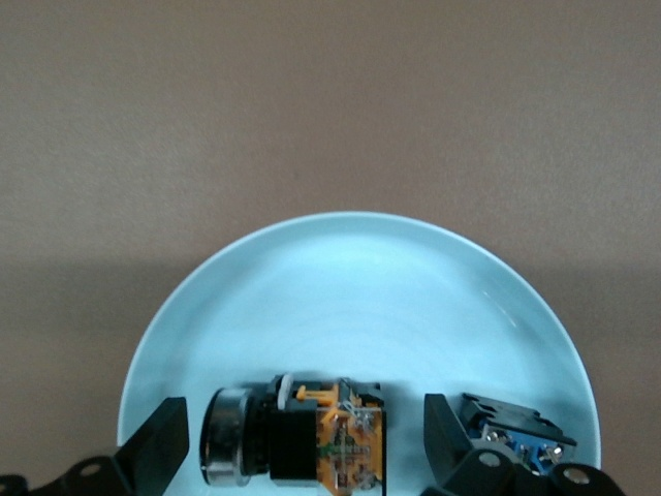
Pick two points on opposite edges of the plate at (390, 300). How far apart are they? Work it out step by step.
True size: about 16.6 cm
Opposite edges: (135, 353), (577, 353)
Apparent size = 577 - 135 = 442 px
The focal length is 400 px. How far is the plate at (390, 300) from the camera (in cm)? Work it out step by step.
Depth = focal length * true size / apparent size = 400 * 16.6 / 442 = 15.0 cm
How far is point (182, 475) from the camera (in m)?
0.169
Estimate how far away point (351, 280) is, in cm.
16.3
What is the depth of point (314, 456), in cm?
14.1
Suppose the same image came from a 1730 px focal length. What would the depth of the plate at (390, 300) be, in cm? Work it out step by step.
Depth = focal length * true size / apparent size = 1730 * 16.6 / 442 = 65.0 cm
